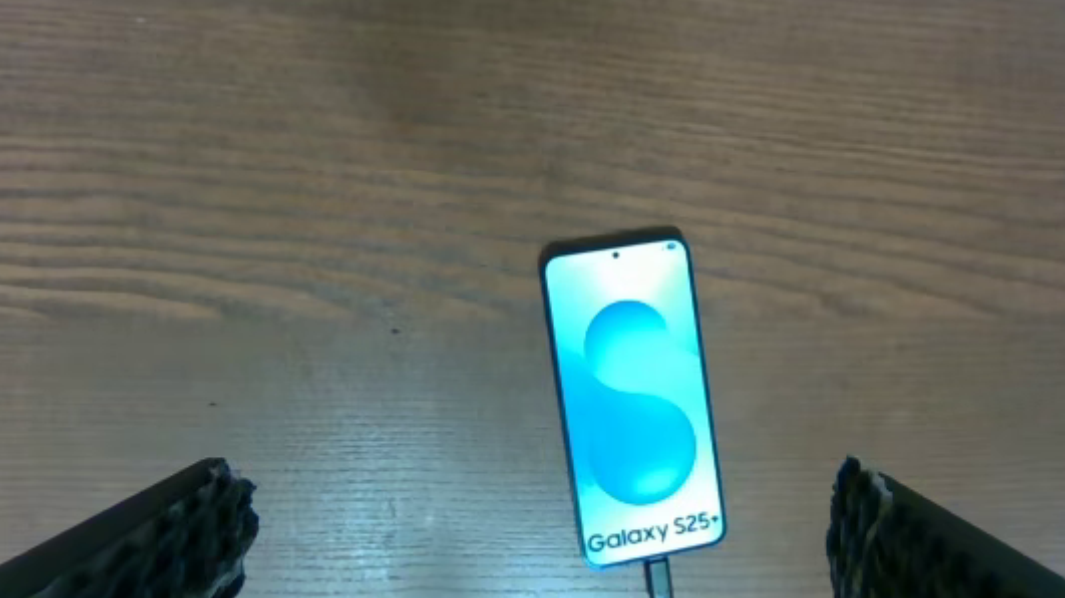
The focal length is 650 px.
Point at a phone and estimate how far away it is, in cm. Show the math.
Position in the image: (628, 358)
Opposite edges: (610, 236), (656, 554)
Size in pixels = sqrt((656 - 610)^2 + (554 - 236)^2) = 321 px
True size ≈ 15.9 cm
Distance from the camera = focal length * true size / size in pixels = 650 * 15.9 / 321 = 32.2 cm
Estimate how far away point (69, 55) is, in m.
0.29
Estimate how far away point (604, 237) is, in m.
0.33
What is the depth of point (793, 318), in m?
0.34
